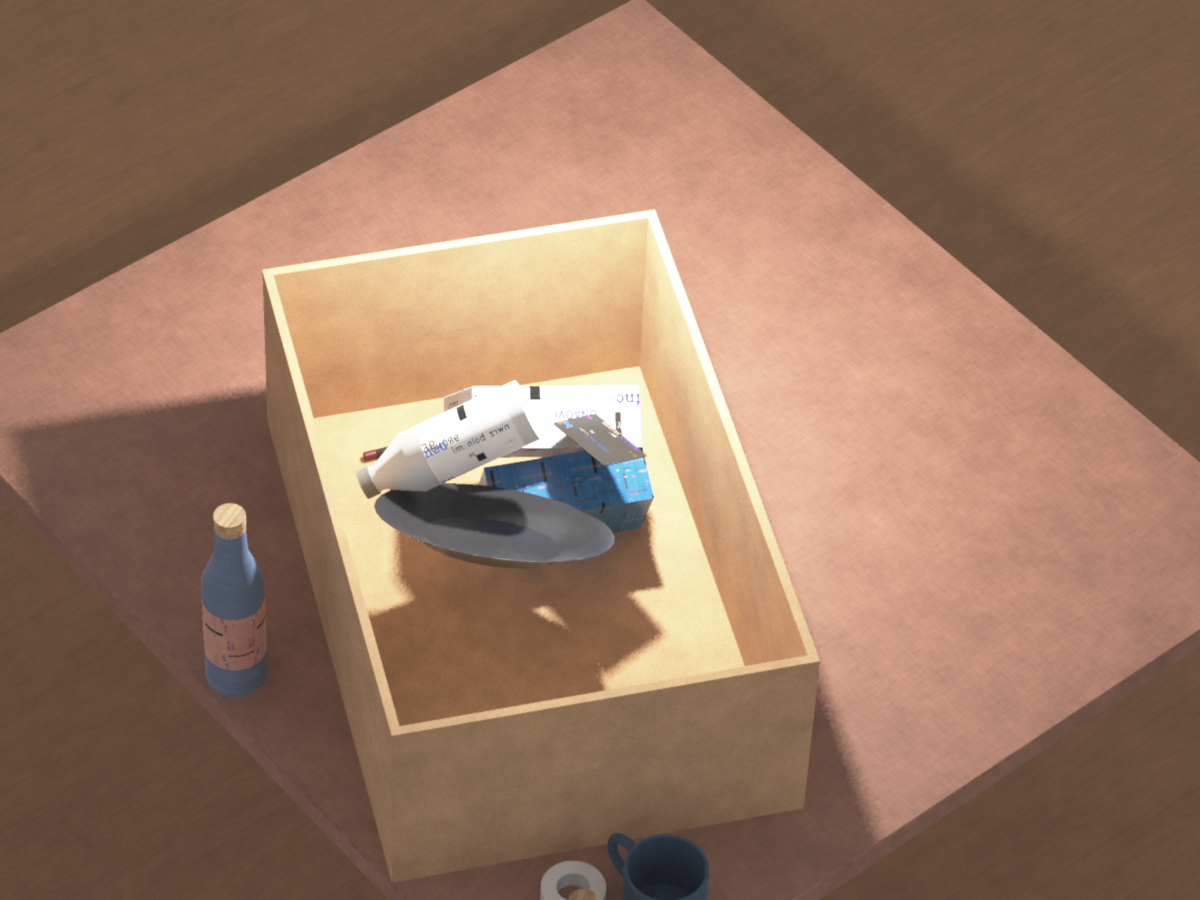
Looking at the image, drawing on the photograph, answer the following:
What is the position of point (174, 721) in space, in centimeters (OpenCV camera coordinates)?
(-50.5, 32.2, 513.4)

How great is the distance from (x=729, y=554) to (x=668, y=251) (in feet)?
1.041

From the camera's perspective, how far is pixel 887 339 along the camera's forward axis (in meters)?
4.537

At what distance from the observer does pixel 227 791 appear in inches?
199.45

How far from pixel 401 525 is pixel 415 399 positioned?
364 millimetres

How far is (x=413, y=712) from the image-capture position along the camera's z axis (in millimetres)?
4174

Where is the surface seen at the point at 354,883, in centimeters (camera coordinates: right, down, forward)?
(-28.3, 49.9, 498.3)

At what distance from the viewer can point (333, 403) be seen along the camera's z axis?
4.420 meters

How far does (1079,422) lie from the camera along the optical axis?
4466mm

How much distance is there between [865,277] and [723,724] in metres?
0.768

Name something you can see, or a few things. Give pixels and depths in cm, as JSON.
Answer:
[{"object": "card", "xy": [600, 439], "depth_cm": 421.1}, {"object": "plate", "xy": [495, 525], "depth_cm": 418.0}]

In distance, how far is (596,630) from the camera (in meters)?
4.252

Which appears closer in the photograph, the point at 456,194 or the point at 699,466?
the point at 699,466

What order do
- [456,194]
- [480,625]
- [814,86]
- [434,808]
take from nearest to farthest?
[434,808] < [480,625] < [456,194] < [814,86]

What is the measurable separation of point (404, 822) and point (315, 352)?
592 millimetres

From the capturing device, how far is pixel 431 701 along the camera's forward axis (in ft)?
13.728

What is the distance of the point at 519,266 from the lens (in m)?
4.340
